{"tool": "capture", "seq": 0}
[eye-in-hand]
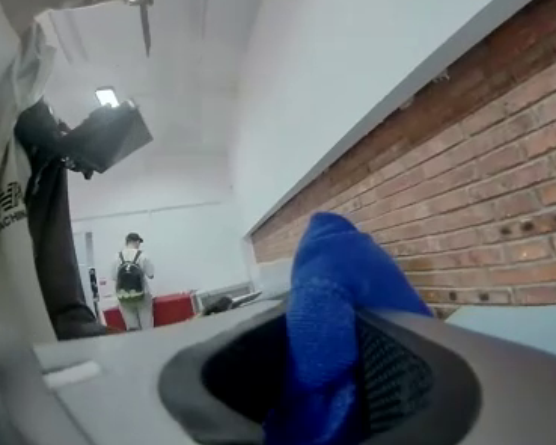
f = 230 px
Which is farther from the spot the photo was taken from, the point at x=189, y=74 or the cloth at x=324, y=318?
the point at x=189, y=74
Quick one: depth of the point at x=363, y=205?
0.945 meters
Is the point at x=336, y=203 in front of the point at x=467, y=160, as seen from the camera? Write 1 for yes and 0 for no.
0
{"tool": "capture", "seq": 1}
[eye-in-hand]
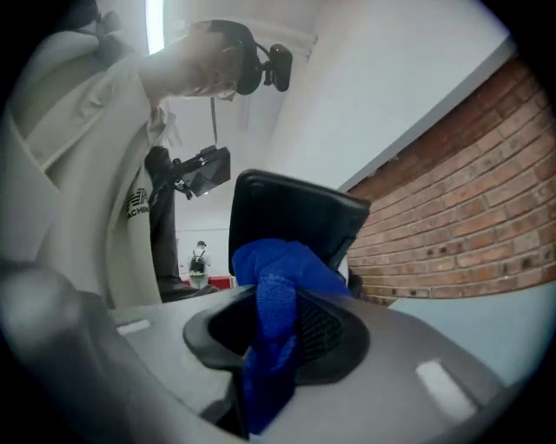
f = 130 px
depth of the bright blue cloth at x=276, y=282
0.091 meters
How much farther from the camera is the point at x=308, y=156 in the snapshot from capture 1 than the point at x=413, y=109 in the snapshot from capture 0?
0.332 meters
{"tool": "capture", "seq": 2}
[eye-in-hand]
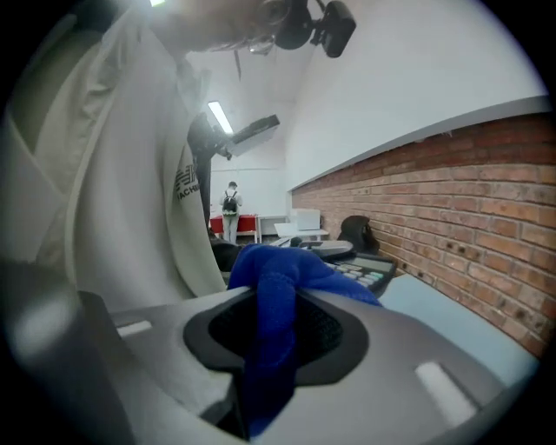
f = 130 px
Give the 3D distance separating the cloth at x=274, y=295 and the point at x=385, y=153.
0.968 meters
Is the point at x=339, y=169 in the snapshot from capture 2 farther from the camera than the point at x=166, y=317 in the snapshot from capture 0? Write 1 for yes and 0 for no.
0
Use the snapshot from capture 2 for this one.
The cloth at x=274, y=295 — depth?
0.084 meters
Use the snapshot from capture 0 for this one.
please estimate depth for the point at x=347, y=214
1.079 meters
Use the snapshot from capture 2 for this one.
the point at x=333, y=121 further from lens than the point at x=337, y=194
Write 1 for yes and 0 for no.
0
